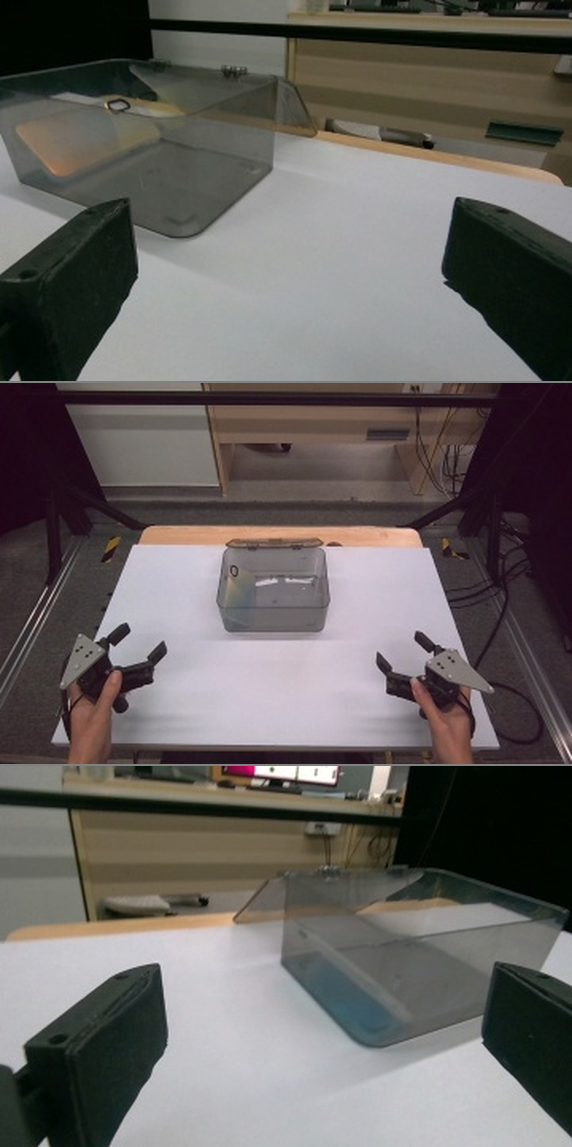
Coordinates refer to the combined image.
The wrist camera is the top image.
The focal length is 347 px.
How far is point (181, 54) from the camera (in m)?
1.691
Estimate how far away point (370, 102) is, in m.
1.399
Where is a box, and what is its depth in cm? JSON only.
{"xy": [138, 149], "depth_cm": 23.9}
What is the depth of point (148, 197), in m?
0.258
